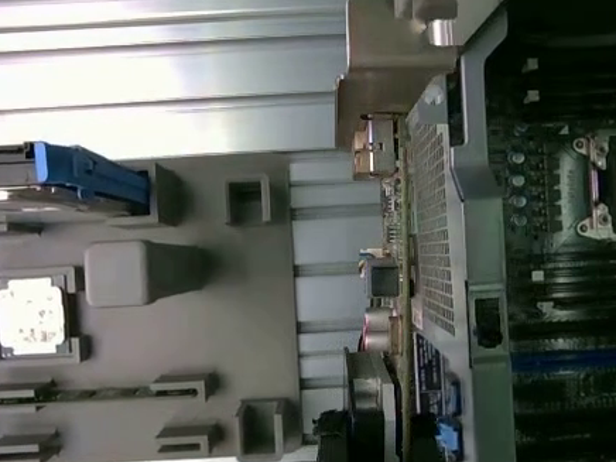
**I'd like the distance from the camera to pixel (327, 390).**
38.5 cm.

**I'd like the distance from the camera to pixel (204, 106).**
39.7 cm.

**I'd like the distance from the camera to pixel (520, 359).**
35.9 cm.

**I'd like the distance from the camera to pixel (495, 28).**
23.6 cm.

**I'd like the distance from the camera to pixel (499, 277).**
21.7 cm.

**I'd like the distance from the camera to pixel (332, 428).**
13.8 cm.

